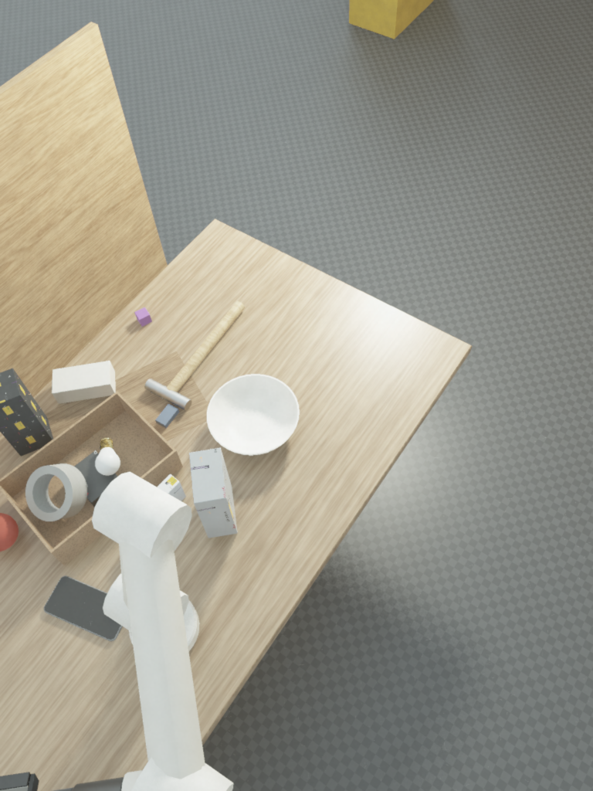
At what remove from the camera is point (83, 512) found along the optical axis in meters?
1.416

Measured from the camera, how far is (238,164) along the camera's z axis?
286.8 centimetres

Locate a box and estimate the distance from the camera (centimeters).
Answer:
(212, 493), 123.8 centimeters

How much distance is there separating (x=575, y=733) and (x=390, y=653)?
1.589ft

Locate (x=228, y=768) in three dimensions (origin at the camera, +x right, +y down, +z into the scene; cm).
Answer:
(-16.6, 91.8, 172.2)

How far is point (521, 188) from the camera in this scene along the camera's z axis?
273.2 cm

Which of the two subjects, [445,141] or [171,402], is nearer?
[171,402]

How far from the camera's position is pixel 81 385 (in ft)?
5.011

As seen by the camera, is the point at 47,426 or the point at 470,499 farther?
the point at 470,499

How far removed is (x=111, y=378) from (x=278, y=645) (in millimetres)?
856

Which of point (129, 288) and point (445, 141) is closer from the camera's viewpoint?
point (129, 288)

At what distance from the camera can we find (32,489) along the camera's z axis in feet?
4.514

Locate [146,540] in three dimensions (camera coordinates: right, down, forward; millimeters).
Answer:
(-202, 194, 938)

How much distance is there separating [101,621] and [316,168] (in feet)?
6.871

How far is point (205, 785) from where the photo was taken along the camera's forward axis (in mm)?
888

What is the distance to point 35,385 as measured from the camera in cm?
197.1

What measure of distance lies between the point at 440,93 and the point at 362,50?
46.8cm

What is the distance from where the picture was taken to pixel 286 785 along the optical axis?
5.569ft
